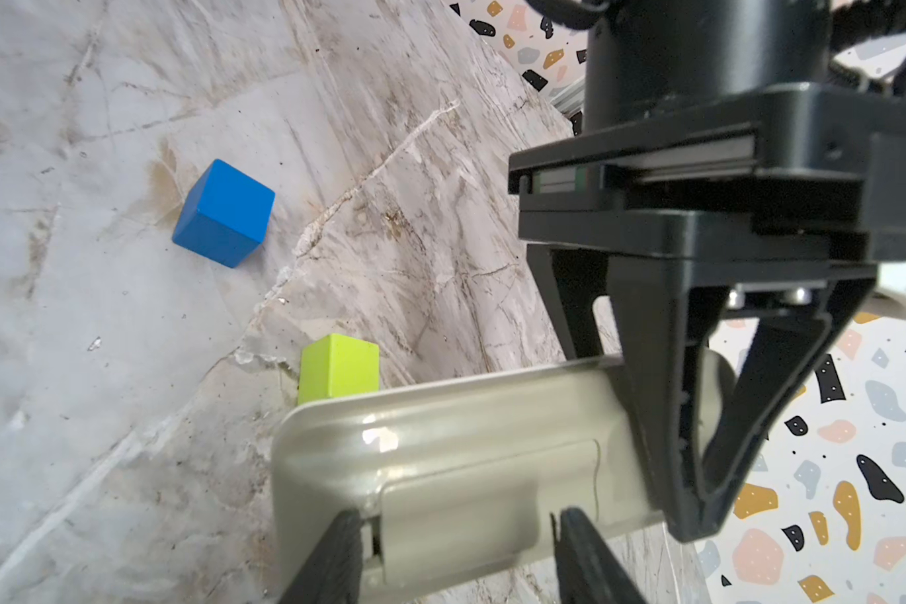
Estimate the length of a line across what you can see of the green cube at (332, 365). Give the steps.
True span ≈ 3.9 cm
Opposite edges: (301, 371), (379, 358)
Span in pixels = √((379 − 301)² + (371 − 358)²) = 79 px
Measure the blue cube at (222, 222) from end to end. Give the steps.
True span ≈ 4.0 cm
Opposite edges: (205, 257), (246, 175)
Span in pixels = √((246 − 205)² + (257 − 175)²) = 92 px
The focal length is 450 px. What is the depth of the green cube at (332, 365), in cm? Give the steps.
Distance = focal length × true span / span in pixels = 450 × 3.9 / 79 = 22.2 cm
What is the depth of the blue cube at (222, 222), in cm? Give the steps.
Distance = focal length × true span / span in pixels = 450 × 4.0 / 92 = 19.6 cm
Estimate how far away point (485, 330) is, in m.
0.372
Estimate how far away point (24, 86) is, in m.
0.182
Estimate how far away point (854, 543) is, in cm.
50.5
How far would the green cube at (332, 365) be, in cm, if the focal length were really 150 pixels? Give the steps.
Distance = focal length × true span / span in pixels = 150 × 3.9 / 79 = 7.4 cm
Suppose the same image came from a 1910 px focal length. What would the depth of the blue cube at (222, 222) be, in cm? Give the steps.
Distance = focal length × true span / span in pixels = 1910 × 4.0 / 92 = 83.0 cm
